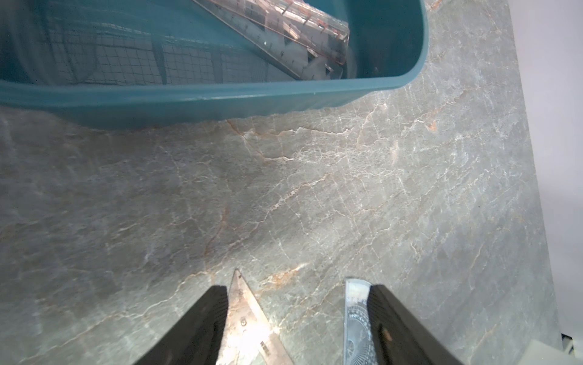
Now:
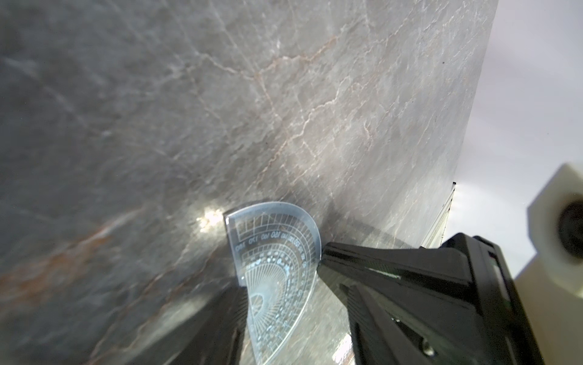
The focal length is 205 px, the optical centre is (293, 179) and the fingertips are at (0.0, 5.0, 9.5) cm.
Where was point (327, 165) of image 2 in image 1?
[386, 265]
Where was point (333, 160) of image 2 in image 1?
[390, 263]
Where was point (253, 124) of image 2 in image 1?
[349, 236]
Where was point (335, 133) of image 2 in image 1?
[390, 246]
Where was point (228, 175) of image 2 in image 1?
[337, 257]
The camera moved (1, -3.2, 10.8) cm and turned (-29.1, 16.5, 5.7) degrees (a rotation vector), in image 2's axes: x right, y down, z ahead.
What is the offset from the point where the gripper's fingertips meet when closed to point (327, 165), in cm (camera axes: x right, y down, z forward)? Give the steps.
Match in image 1: (386, 265)
Lens distortion: small, but non-square pixels can throw off triangulation
Depth ~ 11.8 cm
Right of the camera = (x - centre x) * depth / focal length = (327 - 293) * 11.8 / 205 = 2.0 cm
Down from the camera = (y - centre y) * depth / focal length = (165 - 179) * 11.8 / 205 = -0.8 cm
From the fingertips = (right, down, depth) - fingertips = (2.0, -0.8, 11.8) - (0.0, 5.0, 9.5) = (2.0, -5.8, 2.3) cm
Between the fingers? no
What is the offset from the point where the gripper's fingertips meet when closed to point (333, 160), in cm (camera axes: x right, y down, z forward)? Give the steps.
Match in image 1: (390, 263)
Lens distortion: small, but non-square pixels can throw off triangulation
Depth ~ 12.1 cm
Right of the camera = (x - centre x) * depth / focal length = (333 - 293) * 12.1 / 205 = 2.4 cm
Down from the camera = (y - centre y) * depth / focal length = (160 - 179) * 12.1 / 205 = -1.1 cm
From the fingertips = (right, down, depth) - fingertips = (2.4, -1.1, 12.1) - (0.0, 5.0, 9.5) = (2.4, -6.1, 2.6) cm
Between the fingers? no
